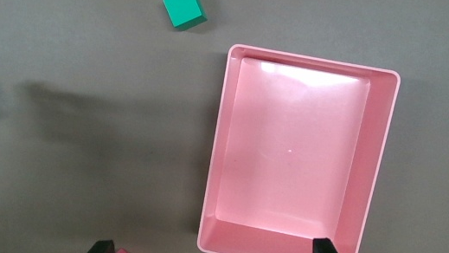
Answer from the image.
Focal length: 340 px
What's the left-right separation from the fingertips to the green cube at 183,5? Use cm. Left 6.7 cm
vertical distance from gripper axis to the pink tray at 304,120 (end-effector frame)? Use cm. Up 1.4 cm
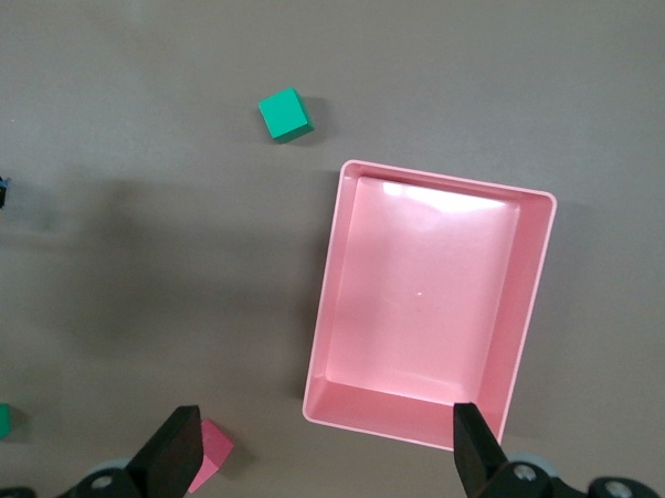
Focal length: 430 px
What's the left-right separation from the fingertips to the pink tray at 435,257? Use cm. Right 12.3 cm
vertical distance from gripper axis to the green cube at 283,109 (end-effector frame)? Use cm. Up 19.5 cm
